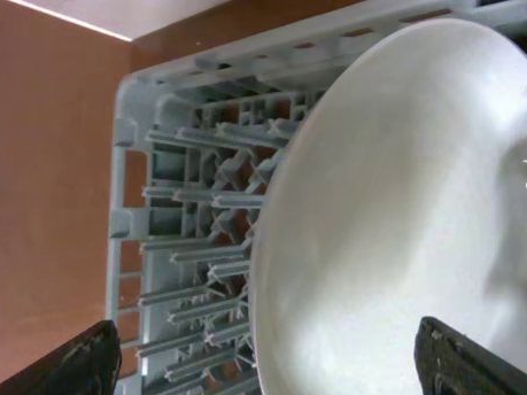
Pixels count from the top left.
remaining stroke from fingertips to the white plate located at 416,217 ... 0.075 m
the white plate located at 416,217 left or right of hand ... right
